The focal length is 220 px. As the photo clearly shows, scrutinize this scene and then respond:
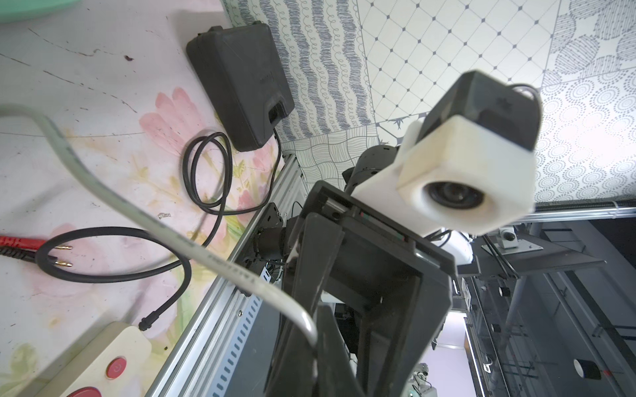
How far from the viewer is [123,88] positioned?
0.902 ft

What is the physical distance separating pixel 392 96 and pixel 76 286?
2.038ft

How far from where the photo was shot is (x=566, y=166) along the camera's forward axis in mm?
545

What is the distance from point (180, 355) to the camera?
0.31m

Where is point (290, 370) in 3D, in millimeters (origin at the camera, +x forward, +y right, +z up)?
(63, -7, -47)

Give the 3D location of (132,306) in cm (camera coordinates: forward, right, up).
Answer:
(26.2, -21.3, -12.5)

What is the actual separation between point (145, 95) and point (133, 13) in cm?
10.1

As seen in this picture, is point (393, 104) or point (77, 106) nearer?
point (77, 106)

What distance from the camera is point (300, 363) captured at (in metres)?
0.07

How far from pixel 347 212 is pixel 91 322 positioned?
11.21 inches

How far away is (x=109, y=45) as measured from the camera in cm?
26.5

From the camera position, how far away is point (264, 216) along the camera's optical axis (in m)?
0.51

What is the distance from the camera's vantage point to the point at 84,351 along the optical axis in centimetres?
21.6

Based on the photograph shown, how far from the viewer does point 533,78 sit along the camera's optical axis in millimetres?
463

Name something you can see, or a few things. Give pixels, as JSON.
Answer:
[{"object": "white cord", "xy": [135, 212]}]

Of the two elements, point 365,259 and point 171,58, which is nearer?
point 365,259

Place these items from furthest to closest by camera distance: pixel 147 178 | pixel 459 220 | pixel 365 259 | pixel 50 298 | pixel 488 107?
pixel 147 178 > pixel 50 298 > pixel 365 259 > pixel 459 220 > pixel 488 107

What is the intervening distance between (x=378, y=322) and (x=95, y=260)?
0.941 feet
